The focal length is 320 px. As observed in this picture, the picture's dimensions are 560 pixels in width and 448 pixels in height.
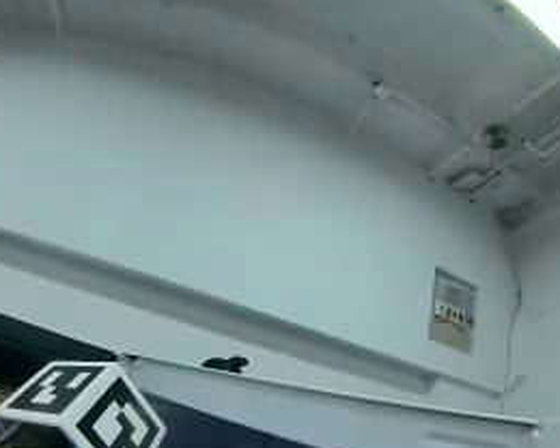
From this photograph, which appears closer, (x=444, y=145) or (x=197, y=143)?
(x=197, y=143)

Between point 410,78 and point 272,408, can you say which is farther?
point 410,78

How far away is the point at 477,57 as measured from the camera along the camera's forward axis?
2.04 meters

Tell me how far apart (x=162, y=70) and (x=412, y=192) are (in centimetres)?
203.3

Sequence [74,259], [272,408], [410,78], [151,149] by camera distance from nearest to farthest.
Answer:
1. [272,408]
2. [74,259]
3. [151,149]
4. [410,78]

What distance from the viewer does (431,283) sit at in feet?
7.35

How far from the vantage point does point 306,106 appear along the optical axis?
2.51 meters

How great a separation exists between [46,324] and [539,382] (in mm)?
3363

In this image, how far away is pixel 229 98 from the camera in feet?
7.60

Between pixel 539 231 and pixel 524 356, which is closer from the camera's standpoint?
pixel 524 356

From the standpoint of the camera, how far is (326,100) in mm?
2455

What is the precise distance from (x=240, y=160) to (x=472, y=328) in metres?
2.12

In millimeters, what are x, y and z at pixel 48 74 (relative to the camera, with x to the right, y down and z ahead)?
(-1546, -1116, 1999)

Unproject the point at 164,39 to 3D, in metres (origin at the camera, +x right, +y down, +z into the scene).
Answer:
(-0.798, -1.346, 2.256)

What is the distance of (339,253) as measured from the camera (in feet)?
6.81

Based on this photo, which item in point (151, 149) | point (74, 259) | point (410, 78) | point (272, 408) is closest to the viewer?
point (272, 408)

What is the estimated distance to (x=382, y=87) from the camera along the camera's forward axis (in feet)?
6.79

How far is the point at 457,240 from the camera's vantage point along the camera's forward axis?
8.223 ft

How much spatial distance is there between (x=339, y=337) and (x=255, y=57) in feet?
6.45

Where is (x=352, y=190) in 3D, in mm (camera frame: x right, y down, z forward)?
(502, -244, 2315)

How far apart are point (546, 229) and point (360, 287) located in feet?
6.36

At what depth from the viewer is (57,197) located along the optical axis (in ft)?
5.51

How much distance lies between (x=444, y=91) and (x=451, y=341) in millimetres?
1857
